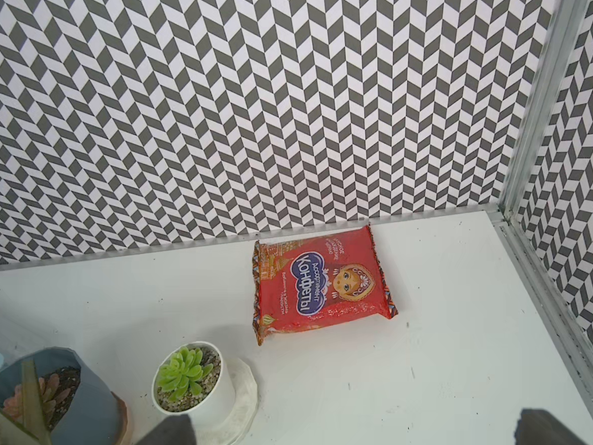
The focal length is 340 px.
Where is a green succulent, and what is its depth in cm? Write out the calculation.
Pixel: (183, 371)
Endpoints: (171, 357), (199, 394)
Size in pixels = √((199 - 171)² + (394 - 357)²) = 46 px
Actual size ≈ 5.7 cm
Depth = focal length × actual size / size in pixels = 340 × 5.7 / 46 = 42.1 cm
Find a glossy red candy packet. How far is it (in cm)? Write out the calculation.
Pixel: (320, 284)
Endpoints: (255, 293), (380, 268)
Size in pixels = √((380 - 255)² + (293 - 268)²) = 127 px
Actual size ≈ 22.2 cm
Depth = focal length × actual size / size in pixels = 340 × 22.2 / 127 = 59.4 cm
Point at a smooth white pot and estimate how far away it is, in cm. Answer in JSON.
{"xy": [210, 412], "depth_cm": 43.1}
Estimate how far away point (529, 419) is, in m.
0.09
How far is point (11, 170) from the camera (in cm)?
60.8
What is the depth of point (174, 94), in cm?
53.6
